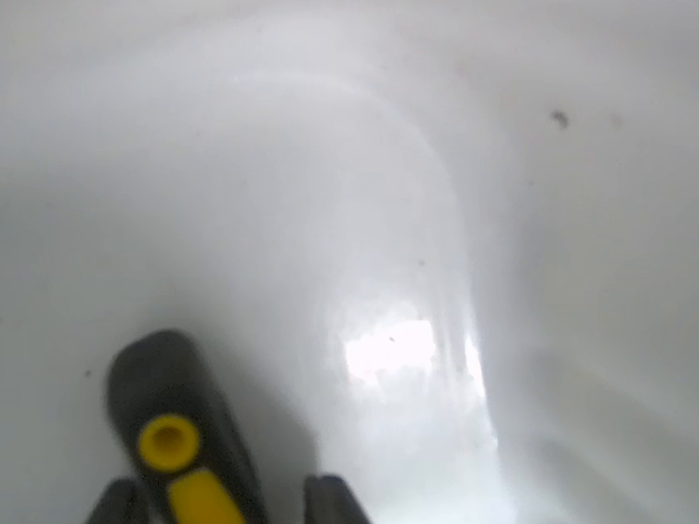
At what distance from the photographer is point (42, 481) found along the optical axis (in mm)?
84

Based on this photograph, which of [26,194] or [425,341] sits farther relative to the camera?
[425,341]

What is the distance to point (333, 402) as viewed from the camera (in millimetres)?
99

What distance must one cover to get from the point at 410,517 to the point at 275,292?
0.049 m

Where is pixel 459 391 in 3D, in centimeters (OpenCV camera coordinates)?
(1.7, 2.0, 10.6)

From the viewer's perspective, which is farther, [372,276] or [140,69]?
[372,276]

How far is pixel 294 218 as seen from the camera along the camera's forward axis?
0.283ft

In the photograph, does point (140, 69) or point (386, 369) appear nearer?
point (140, 69)

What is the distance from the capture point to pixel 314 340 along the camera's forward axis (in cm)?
9.4

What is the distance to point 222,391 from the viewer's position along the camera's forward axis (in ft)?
0.300

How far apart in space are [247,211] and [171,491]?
0.041 metres

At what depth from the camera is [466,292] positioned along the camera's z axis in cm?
10.0

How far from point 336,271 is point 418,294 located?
0.015m

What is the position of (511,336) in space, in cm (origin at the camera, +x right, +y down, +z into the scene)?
(2.6, 1.1, 10.5)

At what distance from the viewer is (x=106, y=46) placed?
2.76 inches

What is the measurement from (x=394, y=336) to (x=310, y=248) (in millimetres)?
21

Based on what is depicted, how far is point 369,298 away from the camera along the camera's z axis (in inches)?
3.73

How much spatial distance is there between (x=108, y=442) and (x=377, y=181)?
0.192ft

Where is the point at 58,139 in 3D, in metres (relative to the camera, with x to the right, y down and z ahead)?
(-0.042, -0.016, 0.071)

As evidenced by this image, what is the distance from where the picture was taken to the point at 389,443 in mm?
105
